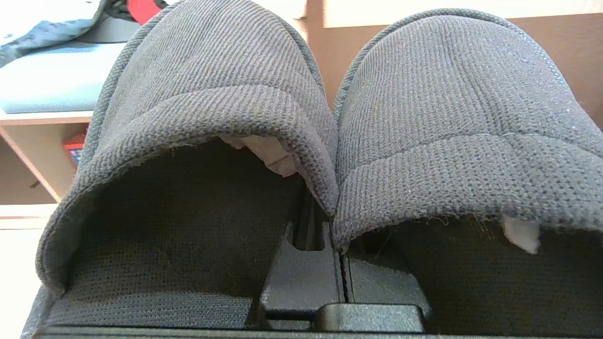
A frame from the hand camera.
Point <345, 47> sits 63 cm from the camera.
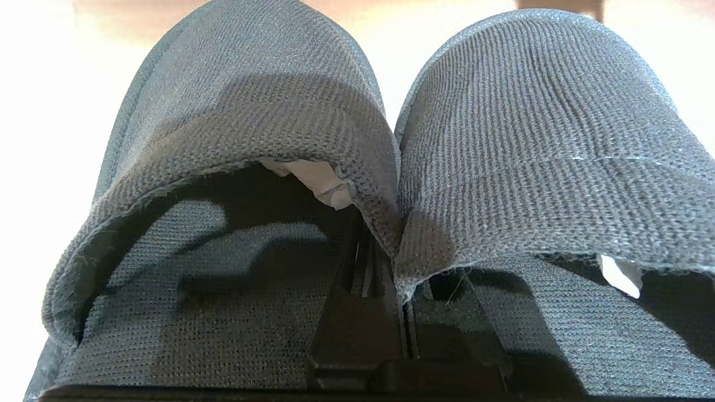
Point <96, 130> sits 58 cm from the camera.
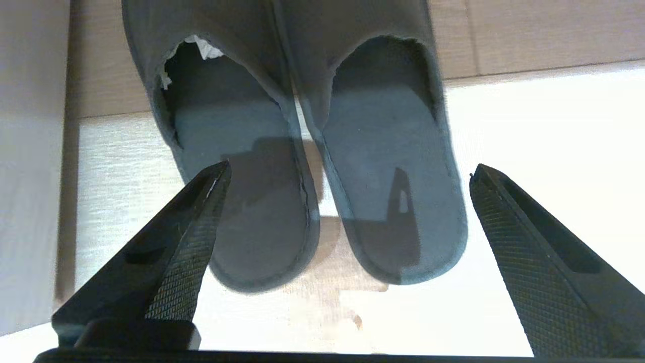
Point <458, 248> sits 22 cm from the camera.
